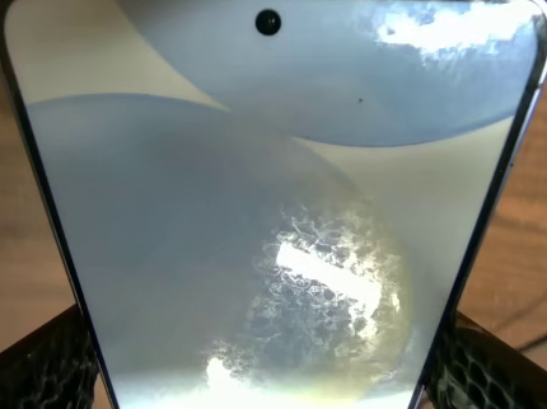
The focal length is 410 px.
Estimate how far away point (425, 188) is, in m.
0.066
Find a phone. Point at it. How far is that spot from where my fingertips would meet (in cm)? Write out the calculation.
Where the fingertips would meet: at (267, 327), depth ~ 9.5 cm
Phone: at (272, 118), depth ~ 6.1 cm
Ahead = object depth - fingertip depth = 6.1 - 9.5 = -3.4 cm
Right of the fingertips ~ 0.1 cm
Down from the fingertips ~ -4.3 cm
Distance = sqrt(ahead**2 + right**2 + down**2) = sqrt((-3.4)**2 + 0.1**2 + (-4.3)**2) = 5.5 cm
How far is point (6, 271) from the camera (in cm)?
14.6
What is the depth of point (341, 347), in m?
0.083
